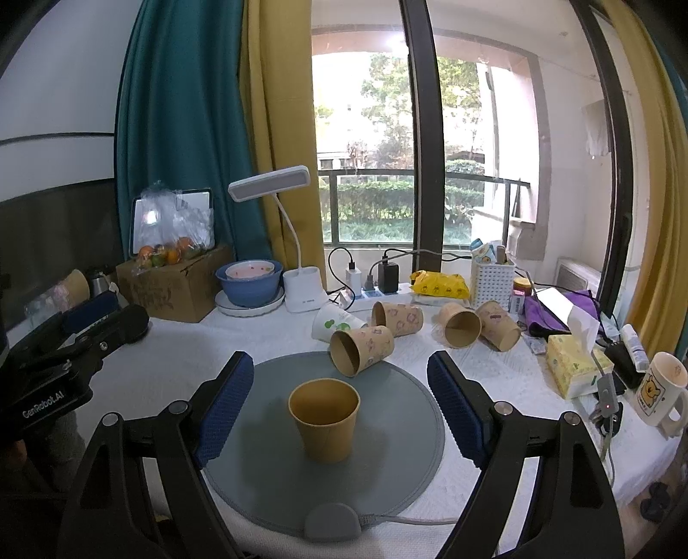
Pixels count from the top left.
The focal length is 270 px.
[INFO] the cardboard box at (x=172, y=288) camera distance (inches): 19.7
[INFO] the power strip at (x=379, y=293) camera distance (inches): 25.0
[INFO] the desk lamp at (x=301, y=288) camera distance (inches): 24.8
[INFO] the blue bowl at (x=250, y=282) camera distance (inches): 21.7
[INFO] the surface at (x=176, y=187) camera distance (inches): 24.1
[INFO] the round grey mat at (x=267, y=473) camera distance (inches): 8.9
